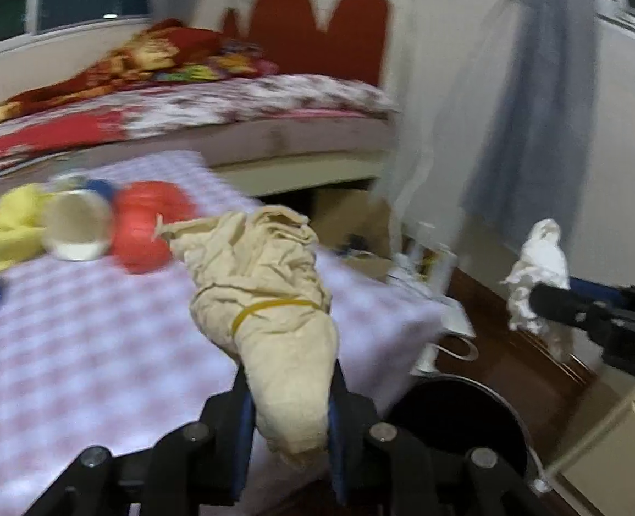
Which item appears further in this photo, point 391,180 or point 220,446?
point 391,180

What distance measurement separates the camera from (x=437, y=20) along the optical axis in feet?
2.629

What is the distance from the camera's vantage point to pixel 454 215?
0.989 metres

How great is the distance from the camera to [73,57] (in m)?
1.276

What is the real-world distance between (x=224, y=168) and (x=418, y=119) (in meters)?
0.646

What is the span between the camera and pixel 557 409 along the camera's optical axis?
655mm

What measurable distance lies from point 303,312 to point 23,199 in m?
0.316

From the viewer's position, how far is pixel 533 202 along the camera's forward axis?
61.8cm

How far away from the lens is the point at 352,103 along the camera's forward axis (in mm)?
884

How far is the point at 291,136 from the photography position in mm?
801

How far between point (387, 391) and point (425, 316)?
69 millimetres

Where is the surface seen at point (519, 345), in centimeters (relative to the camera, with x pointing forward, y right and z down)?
(84.3, 60.4, 24.4)

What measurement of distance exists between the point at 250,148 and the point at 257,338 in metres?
0.725

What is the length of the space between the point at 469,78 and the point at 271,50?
3.146ft

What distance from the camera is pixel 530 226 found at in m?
0.633

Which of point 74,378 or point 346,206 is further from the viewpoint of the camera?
point 346,206

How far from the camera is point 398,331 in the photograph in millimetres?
217

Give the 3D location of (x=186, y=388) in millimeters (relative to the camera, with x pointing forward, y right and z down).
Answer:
(157, -68, 68)

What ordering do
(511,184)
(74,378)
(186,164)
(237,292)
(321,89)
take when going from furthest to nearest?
(321,89)
(511,184)
(186,164)
(74,378)
(237,292)

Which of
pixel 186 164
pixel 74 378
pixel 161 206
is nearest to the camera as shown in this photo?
pixel 74 378

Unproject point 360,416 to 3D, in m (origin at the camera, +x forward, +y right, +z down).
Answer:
(0.081, 0.012, 0.041)

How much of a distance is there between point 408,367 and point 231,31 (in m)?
2.011
